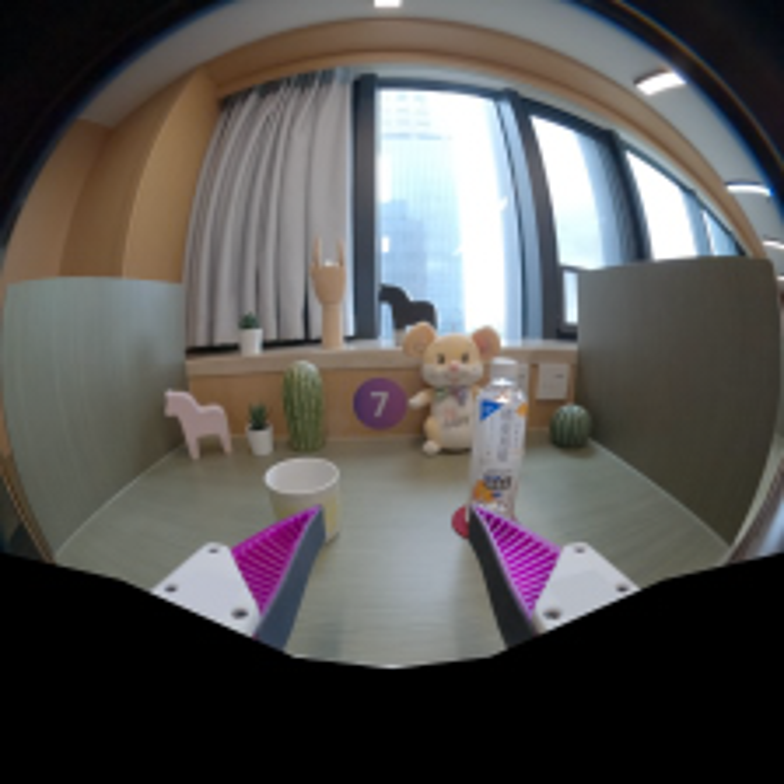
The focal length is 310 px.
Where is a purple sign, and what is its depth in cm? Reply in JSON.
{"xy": [379, 404], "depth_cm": 68.2}
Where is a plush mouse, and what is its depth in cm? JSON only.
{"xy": [453, 365], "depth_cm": 55.9}
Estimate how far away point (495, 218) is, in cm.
121.3
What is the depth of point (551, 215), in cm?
107.0
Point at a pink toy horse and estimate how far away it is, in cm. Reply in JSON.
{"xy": [197, 421], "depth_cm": 54.7}
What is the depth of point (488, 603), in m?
0.237
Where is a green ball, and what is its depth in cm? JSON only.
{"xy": [568, 425], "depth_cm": 57.1}
